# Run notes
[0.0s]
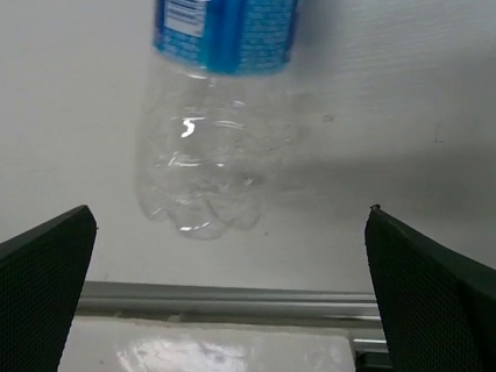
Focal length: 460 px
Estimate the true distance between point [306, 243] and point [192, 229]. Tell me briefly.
approx 7.2 centimeters

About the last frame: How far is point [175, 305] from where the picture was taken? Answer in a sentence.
Point [175, 305] sits about 32.4 centimeters away.

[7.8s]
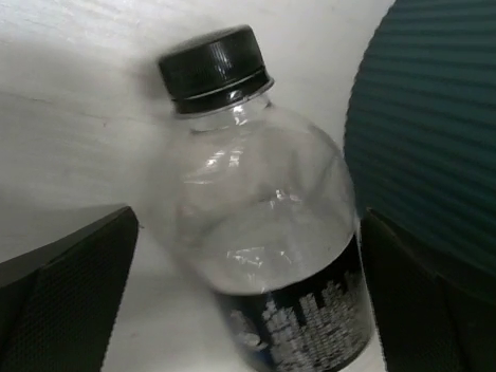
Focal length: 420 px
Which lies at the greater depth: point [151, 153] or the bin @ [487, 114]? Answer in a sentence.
I think point [151, 153].

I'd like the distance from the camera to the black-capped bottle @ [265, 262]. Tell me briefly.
12.0 centimeters, roughly.

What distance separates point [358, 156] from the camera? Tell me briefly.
Roughly 16.7 centimeters from the viewpoint.

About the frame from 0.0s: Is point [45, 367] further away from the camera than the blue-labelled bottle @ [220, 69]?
Nope

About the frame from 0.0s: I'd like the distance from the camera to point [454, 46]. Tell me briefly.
Maybe 18.4 centimeters.

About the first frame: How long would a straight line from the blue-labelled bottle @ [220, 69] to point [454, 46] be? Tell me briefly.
Roughly 9.7 centimeters in a straight line.

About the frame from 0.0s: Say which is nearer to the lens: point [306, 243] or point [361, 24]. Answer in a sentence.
Pretty sure it's point [361, 24].

